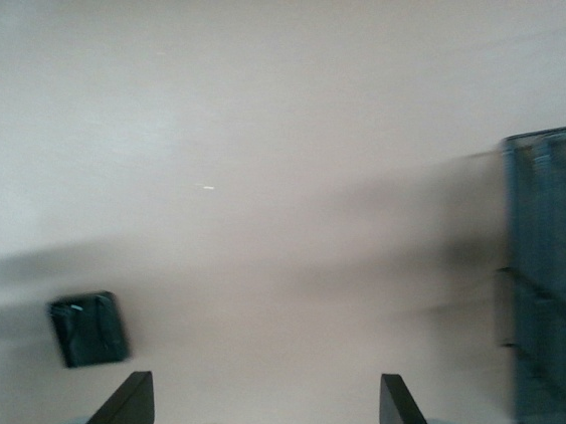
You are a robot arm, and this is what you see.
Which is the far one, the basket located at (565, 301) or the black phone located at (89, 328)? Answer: the black phone
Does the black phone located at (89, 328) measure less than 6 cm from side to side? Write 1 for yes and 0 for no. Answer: 0
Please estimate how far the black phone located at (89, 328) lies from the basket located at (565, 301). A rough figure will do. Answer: approximately 47 cm
